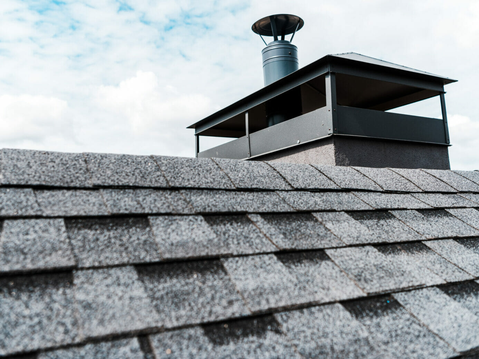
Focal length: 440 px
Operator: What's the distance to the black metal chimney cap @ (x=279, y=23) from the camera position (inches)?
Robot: 98 in.
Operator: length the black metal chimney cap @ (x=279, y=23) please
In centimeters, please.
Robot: 31 cm.
